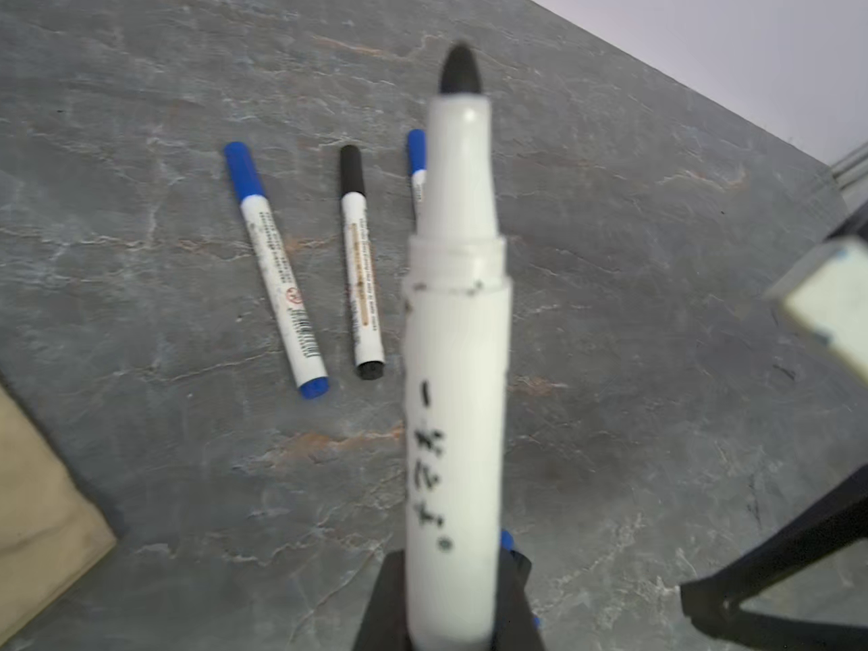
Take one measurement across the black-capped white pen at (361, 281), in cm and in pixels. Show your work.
Actual size ≈ 13.7 cm
Opposite edges: (347, 145), (371, 379)
Size in the image = √((371 − 347)² + (379 − 145)²) = 235 px
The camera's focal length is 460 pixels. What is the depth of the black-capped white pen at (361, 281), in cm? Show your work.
Distance from the camera = focal length × actual size ÷ size in the image = 460 × 13.7 ÷ 235 = 26.8 cm
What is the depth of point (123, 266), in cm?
21.0
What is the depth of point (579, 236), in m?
0.352
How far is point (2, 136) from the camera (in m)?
0.211
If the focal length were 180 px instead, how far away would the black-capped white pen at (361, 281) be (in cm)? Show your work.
Distance from the camera = focal length × actual size ÷ size in the image = 180 × 13.7 ÷ 235 = 10.5 cm
